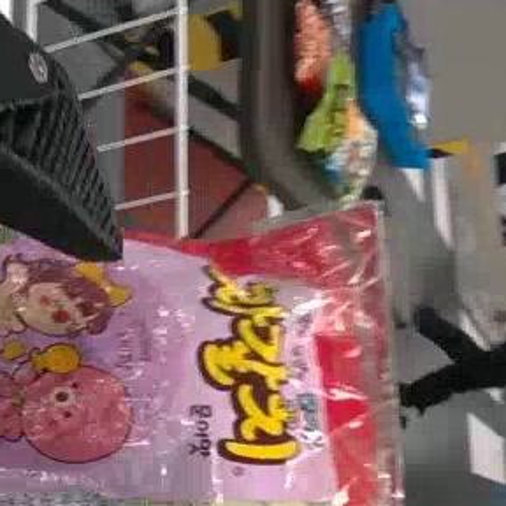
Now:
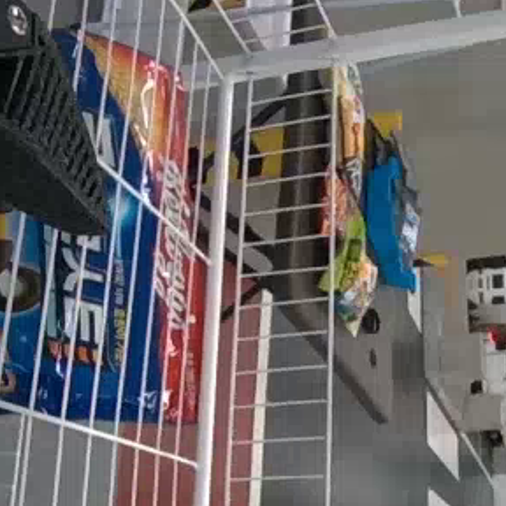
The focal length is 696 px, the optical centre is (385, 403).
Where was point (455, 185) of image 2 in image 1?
[470, 49]
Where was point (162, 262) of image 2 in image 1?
out of view
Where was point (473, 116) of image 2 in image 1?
out of view
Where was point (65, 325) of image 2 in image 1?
out of view
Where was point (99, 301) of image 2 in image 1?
out of view
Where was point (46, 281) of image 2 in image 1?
out of view
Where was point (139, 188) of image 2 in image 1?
out of view
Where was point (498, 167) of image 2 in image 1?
out of view
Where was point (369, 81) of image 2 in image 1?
out of view
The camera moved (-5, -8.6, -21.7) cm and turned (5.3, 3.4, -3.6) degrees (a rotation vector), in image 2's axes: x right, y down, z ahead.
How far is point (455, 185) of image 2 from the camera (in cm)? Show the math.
In image 1: (470, 49)
Lens distortion: too large to triangulate
Estimated depth ~ 218.8 cm
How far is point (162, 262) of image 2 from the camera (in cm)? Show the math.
In image 1: out of view, so can't triangulate
Estimated depth ~ 50.8 cm
